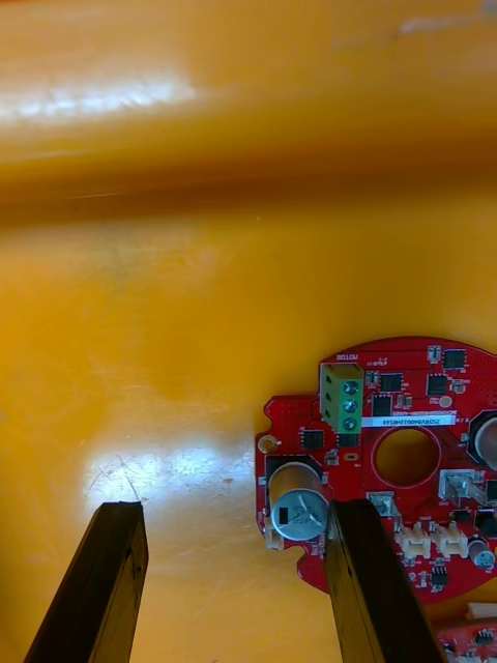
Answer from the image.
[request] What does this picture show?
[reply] It shows a close view from above of a red circuit board with a round hole, a green terminal block and other parts, with part of another red board at the bottom right corner and two gripper fingers at the lower edge.
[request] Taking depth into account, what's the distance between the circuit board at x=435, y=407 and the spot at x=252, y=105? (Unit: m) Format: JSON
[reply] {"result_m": 0.099}
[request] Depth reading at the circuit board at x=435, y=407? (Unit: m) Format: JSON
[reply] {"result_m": 0.121}
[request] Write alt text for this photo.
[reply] A red circuit board lies on a shiny yellow-orange surface near two dark gripper fingers.
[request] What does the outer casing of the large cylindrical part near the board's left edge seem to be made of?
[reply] It seems to be made of shiny, silvery metal.
